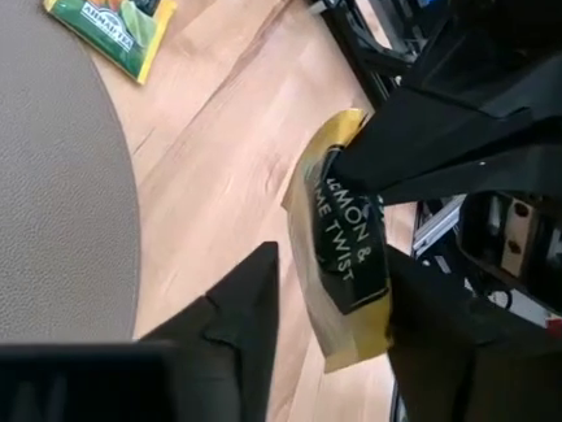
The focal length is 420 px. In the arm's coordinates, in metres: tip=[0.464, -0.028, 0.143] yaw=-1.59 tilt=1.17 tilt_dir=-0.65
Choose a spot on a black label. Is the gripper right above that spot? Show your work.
Black label: pixel (344, 253)
Where the gripper would land: (50, 326)
Error right in the picture ≈ -0.009 m (measured in the arm's xy plane; from this camera angle, the point appears right of the landing spot)
Error up in the picture ≈ -0.002 m
Picture right, in the arm's axes = (cos(yaw), sin(yaw)) = (cos(-1.59), sin(-1.59)) = (-0.019, -1.000)
Picture up, in the arm's axes = (-sin(yaw), cos(yaw)) = (1.000, -0.019)
Move = error right × picture right + error up × picture up = -0.009 × (-0.019, -1.000) + (-0.002) × (1.000, -0.019) = (-0.002, 0.009) m
Target = tip + move = (0.464, -0.028) + (-0.002, 0.009) = (0.462, -0.019) m
Distance to move = √((-0.002)² + 0.009²) = 0.009 m
Lined up (within 0.02 m)? 0.009 < 0.02, so yes
